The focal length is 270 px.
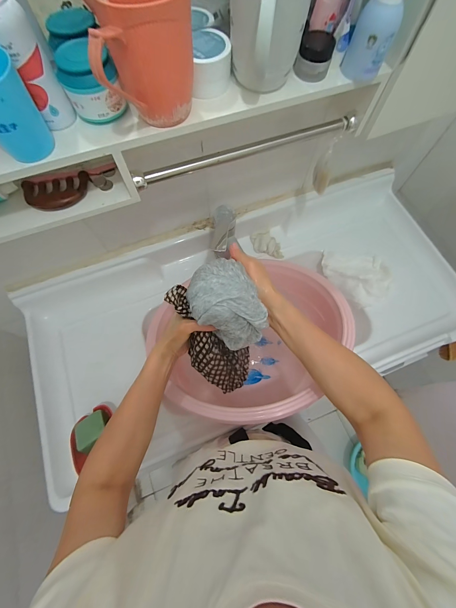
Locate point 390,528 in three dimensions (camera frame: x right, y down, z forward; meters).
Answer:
(0.127, 0.176, 0.208)

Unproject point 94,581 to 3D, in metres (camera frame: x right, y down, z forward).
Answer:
(-0.107, 0.222, 0.212)

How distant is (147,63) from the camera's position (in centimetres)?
25.3

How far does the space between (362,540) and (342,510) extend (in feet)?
0.09

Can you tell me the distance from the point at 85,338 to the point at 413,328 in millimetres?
792

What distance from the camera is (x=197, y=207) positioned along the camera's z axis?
0.61 metres

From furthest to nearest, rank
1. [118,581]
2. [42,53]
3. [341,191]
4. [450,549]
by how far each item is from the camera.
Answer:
[341,191] → [42,53] → [118,581] → [450,549]

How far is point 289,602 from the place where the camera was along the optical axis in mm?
164

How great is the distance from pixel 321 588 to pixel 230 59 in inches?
20.20

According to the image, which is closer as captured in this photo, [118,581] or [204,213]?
[118,581]

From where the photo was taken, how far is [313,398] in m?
0.41

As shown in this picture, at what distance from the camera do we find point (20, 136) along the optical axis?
272 millimetres

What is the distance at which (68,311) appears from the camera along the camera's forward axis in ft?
2.09

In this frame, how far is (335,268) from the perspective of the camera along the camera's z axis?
69.7cm

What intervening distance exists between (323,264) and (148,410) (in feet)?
1.85

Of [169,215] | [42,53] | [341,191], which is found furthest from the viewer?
[341,191]

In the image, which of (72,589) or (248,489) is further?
(248,489)

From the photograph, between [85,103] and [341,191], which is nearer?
[85,103]

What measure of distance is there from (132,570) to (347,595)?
163 mm

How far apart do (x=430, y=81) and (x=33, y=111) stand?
23.33 inches

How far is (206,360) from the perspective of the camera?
0.39m

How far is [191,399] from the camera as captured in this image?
1.465 ft

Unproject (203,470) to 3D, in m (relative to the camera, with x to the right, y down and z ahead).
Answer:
(-0.031, 0.212, 0.338)
